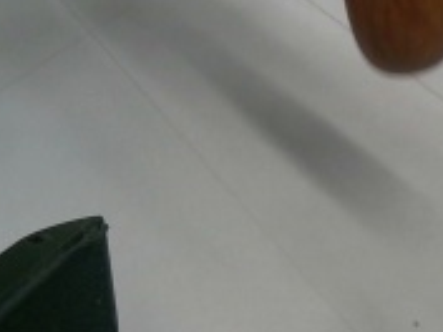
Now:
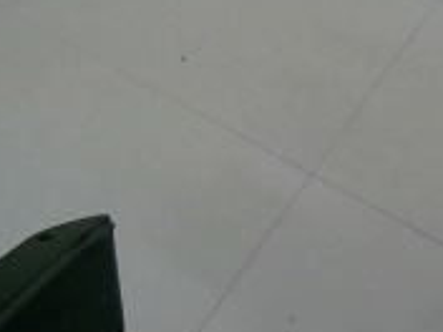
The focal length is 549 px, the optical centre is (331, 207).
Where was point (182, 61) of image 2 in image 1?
[413, 324]
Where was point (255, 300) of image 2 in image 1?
out of view
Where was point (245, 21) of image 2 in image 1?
out of view
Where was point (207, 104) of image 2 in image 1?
out of view
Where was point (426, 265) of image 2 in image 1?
out of view
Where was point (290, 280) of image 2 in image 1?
out of view
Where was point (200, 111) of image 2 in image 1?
out of view
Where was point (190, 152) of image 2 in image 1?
out of view
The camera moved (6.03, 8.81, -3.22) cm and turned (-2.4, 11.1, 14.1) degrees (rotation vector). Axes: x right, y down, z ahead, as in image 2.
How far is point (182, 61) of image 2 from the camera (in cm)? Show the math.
Match in image 1: (413, 324)
Lens distortion: small
With the camera's turn undone = (413, 324) rotated by (2.4, -11.1, -14.1) degrees = (329, 289)
Parallax in y = 289 - 61 = 228 px
Pixels from centre = 289 - 207 = 82 px
Depth = (focal length * move down - pixels from centre * move ahead) / parallax = (549 * 8.81 - 82 * (-3.22)) / 228 = (4836.69 - (-264.04)) / 228 = 5100.73 / 228 = 22.4 cm
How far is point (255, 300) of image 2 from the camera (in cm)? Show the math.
Match in image 1: out of view, so can't triangulate
Depth by eye ~ 18.0 cm
